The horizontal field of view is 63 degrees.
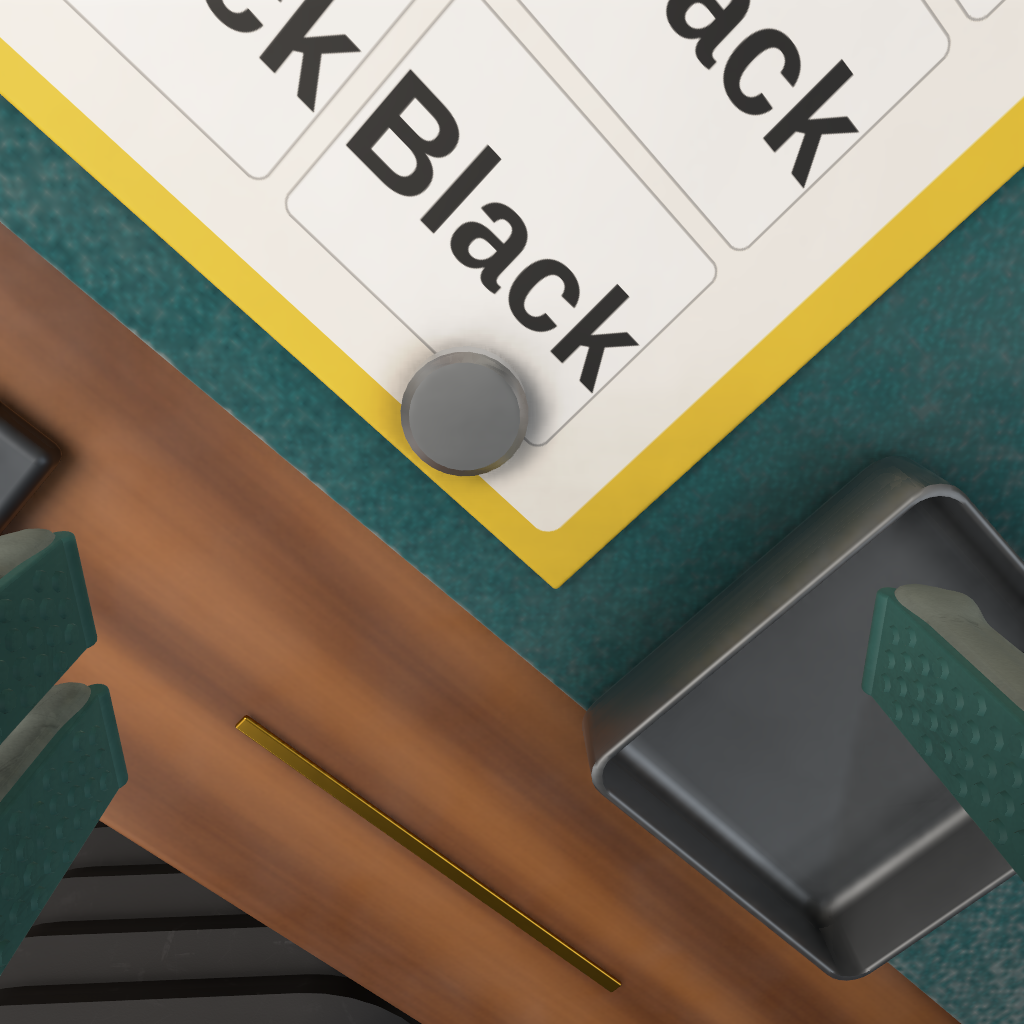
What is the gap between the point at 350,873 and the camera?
29.5 cm

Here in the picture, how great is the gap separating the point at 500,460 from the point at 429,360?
32 millimetres

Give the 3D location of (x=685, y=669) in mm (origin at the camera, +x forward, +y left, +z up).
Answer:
(237, -50, -45)

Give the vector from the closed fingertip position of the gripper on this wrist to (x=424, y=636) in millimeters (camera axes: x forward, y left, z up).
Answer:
(130, 24, -18)

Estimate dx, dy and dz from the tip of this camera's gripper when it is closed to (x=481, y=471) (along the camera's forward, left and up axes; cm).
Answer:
(9.4, 0.5, 3.3)

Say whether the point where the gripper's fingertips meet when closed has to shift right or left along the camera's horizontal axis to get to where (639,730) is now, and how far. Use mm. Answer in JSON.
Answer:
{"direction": "right", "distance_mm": 40}

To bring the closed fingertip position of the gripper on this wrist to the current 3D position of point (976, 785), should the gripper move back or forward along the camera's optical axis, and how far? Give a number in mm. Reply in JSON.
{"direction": "back", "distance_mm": 27}

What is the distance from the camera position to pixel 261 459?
0.782ft

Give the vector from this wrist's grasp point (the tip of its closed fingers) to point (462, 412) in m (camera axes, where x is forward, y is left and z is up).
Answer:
(0.087, 0.010, 0.048)

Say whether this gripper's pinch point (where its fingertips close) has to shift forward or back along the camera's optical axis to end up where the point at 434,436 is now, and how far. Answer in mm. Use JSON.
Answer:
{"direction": "forward", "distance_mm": 89}

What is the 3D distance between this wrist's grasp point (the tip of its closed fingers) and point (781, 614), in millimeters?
120

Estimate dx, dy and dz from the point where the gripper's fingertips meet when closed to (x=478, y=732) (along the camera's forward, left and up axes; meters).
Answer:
(0.144, 0.008, -0.052)

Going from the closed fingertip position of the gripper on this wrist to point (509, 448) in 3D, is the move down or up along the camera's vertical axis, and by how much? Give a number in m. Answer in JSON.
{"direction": "up", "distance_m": 0.039}

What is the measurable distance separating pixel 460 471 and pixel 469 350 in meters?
0.03

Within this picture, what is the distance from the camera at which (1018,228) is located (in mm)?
219

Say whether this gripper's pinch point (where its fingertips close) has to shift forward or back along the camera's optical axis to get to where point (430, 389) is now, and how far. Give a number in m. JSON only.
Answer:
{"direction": "forward", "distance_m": 0.084}

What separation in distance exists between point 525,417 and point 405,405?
0.03 m

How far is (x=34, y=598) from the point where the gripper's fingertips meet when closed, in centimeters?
6.5

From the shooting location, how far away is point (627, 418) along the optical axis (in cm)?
23.0

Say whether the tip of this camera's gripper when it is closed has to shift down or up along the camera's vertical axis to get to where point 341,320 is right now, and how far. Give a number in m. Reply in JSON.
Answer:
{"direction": "up", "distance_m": 0.072}
